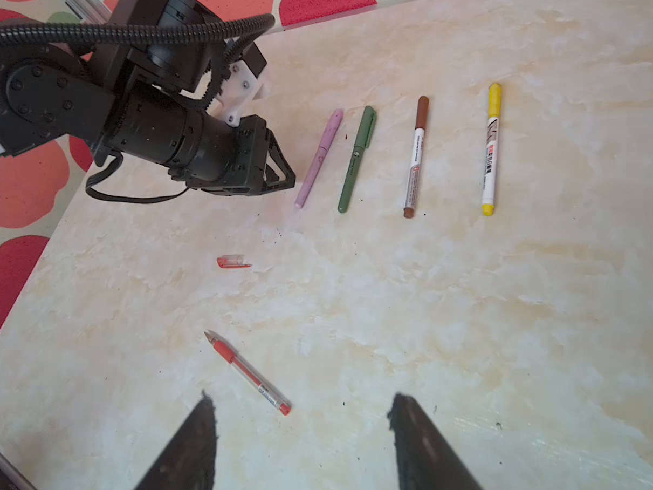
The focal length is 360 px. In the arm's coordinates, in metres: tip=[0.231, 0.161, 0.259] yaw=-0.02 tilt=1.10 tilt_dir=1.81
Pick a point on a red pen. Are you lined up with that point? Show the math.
Red pen: at (217, 342)
Going straight down, the gripper lands at: (442, 440)
Gap right in the picture: about -0.225 m
Gap up in the picture: about 0.093 m
Picture right, in the arm's axes = (cos(yaw), sin(yaw)) = (cos(-0.02), sin(-0.02)) = (1.000, -0.020)
Picture up, in the arm's axes = (-sin(yaw), cos(yaw)) = (0.020, 1.000)
Move = gap right * picture right + gap up * picture up = -0.225 * (1.000, -0.020) + 0.093 * (0.020, 1.000) = (-0.223, 0.098) m
Target = tip + move = (0.231, 0.161) + (-0.223, 0.098) = (0.008, 0.259) m
Length of the move = sqrt((-0.223)^2 + 0.098^2) = 0.244 m
Lined up (within 0.02 m)? 0.244 >= 0.02, so no
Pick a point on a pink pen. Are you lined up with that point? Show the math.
Pink pen: at (339, 113)
Going straight down, the gripper lands at: (442, 440)
Gap right in the picture: about -0.059 m
Gap up in the picture: about 0.350 m
Picture right, in the arm's axes = (cos(yaw), sin(yaw)) = (cos(-0.02), sin(-0.02)) = (1.000, -0.020)
Picture up, in the arm's axes = (-sin(yaw), cos(yaw)) = (0.020, 1.000)
Move = gap right * picture right + gap up * picture up = -0.059 * (1.000, -0.020) + 0.350 * (0.020, 1.000) = (-0.052, 0.351) m
Target = tip + move = (0.231, 0.161) + (-0.052, 0.351) = (0.179, 0.512) m
Length of the move = sqrt((-0.052)^2 + 0.351^2) = 0.355 m
Lined up (within 0.02 m)? 0.355 >= 0.02, so no
